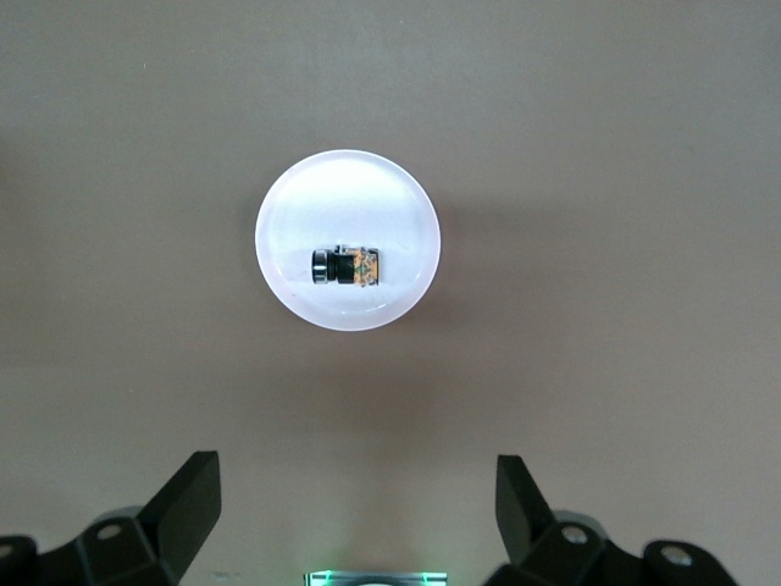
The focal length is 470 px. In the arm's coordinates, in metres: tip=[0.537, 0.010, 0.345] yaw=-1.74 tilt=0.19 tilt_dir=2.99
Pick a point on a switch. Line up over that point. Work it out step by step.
Switch: pixel (345, 267)
Spot straight below the gripper: (378, 258)
Gap right in the image ~ -0.032 m
Gap up in the image ~ -0.008 m
Image right, in the arm's axes = (cos(yaw), sin(yaw)) = (cos(-1.74), sin(-1.74)) = (-0.168, -0.986)
Image up, in the arm's axes = (-sin(yaw), cos(yaw)) = (0.986, -0.168)
Move = gap right * image right + gap up * image up = -0.032 * (-0.168, -0.986) + (-0.008) * (0.986, -0.168) = (-0.003, 0.033) m
New position = tip + move = (0.537, 0.010) + (-0.003, 0.033) = (0.534, 0.043) m
Distance to move = sqrt((-0.003)**2 + 0.033**2) = 0.033 m
Already lined up (within 0.02 m)? 0.033 >= 0.02, so no
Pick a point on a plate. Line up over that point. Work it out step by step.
Plate: pixel (348, 195)
Spot straight below the gripper: (378, 258)
Gap right in the image ~ -0.029 m
Gap up in the image ~ 0.060 m
Image right, in the arm's axes = (cos(yaw), sin(yaw)) = (cos(-1.74), sin(-1.74)) = (-0.168, -0.986)
Image up, in the arm's axes = (-sin(yaw), cos(yaw)) = (0.986, -0.168)
Move = gap right * image right + gap up * image up = -0.029 * (-0.168, -0.986) + 0.060 * (0.986, -0.168) = (0.064, 0.019) m
New position = tip + move = (0.537, 0.010) + (0.064, 0.019) = (0.601, 0.029) m
Distance to move = sqrt(0.064**2 + 0.019**2) = 0.067 m
Already lined up (within 0.02 m)? 0.067 >= 0.02, so no
